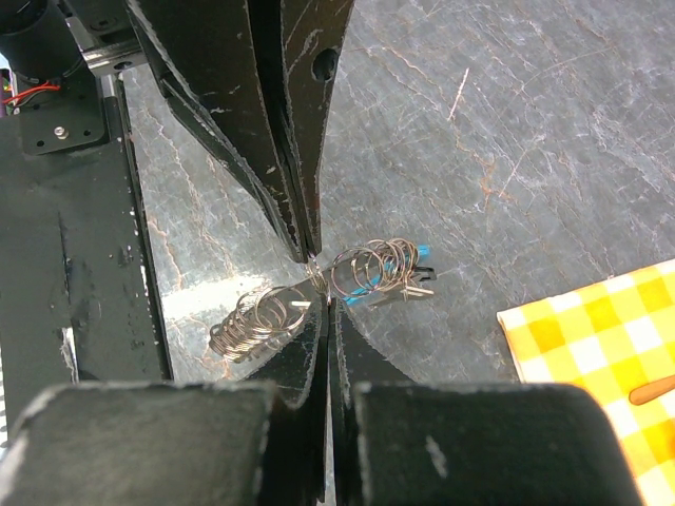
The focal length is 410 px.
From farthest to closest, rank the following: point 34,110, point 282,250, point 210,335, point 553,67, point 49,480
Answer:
point 553,67 > point 34,110 > point 282,250 > point 210,335 > point 49,480

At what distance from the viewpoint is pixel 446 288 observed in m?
0.342

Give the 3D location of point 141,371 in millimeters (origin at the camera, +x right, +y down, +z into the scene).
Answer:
(-148, 90, 313)

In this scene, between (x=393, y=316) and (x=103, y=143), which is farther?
(x=103, y=143)

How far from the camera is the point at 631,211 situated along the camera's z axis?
0.369m

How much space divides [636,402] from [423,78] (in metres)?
0.335

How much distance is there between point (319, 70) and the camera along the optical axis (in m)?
0.107

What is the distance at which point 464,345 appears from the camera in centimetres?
32.8

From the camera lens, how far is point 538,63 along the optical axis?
41.6cm

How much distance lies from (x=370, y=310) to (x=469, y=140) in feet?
0.616

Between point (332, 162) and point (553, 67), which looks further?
point (553, 67)

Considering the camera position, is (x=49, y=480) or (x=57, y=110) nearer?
(x=49, y=480)

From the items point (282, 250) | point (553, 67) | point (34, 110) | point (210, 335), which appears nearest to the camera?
point (210, 335)

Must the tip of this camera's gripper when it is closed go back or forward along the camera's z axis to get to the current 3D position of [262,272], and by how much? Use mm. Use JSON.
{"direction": "forward", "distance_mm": 192}

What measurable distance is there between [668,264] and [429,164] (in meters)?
0.220

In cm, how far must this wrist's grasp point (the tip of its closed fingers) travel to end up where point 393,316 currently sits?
19.3

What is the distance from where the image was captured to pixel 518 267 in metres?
0.350

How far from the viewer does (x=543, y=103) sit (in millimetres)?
401

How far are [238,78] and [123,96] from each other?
1.187 ft

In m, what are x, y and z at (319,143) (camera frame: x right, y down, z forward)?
(-0.005, -0.034, 0.125)

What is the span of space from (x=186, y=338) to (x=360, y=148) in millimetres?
223

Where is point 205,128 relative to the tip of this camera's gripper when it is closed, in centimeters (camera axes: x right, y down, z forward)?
(-4.5, -6.6, 0.0)

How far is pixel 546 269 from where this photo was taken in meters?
0.350

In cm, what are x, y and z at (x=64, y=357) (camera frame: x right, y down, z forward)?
(-20.7, 7.9, 31.2)

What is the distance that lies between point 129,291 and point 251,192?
22.2 cm

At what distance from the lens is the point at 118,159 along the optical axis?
366 mm

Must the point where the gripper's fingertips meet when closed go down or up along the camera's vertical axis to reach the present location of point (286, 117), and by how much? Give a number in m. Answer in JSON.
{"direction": "up", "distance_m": 0.058}
